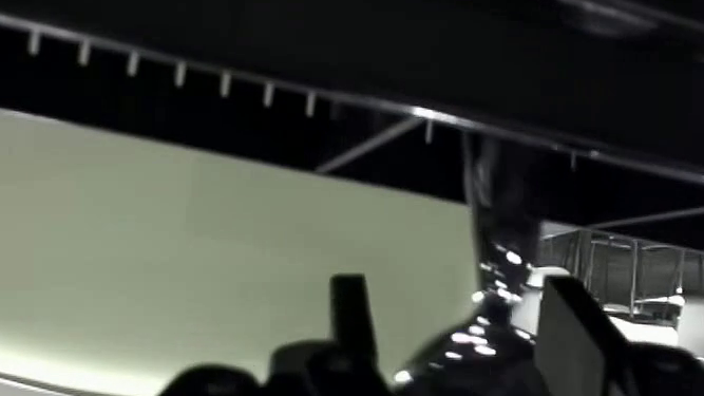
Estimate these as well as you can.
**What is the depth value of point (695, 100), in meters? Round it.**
0.14m

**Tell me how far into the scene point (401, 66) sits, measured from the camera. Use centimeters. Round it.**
12cm

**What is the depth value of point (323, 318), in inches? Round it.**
12in

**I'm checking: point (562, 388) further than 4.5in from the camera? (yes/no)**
yes

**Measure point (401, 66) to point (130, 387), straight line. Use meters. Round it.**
0.23m

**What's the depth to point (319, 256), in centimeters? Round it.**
31cm

